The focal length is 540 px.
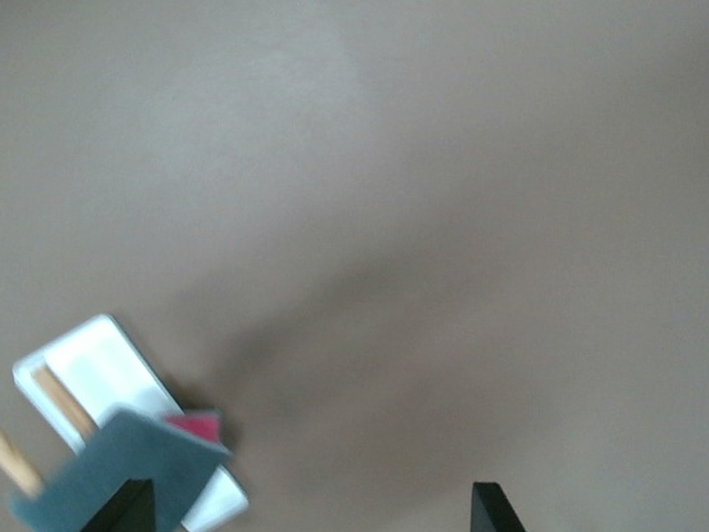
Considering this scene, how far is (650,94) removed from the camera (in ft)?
1.709

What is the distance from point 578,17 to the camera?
0.498 metres

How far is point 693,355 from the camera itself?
1.920 ft

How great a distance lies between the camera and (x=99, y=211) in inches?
18.80

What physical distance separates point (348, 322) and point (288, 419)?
0.118m

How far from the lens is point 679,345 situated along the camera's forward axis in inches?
22.86

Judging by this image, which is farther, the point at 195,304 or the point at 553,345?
the point at 553,345

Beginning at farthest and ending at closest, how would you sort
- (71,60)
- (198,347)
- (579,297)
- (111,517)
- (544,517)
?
(544,517) → (579,297) → (198,347) → (71,60) → (111,517)

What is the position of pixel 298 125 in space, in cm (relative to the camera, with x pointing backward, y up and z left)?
(-48.5, 12.5, 5.0)

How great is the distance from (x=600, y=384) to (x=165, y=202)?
48.4cm

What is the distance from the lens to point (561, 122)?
0.515 m

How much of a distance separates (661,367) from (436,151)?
0.348m

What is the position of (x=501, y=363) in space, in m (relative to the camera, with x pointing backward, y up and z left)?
(-0.558, -0.102, -0.154)

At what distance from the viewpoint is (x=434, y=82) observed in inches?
19.41

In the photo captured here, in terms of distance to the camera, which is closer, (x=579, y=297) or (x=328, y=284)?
(x=328, y=284)

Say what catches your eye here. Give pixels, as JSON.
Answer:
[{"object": "towel", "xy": [126, 470]}]

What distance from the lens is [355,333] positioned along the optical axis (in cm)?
53.0

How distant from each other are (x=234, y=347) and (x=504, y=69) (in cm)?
36.3
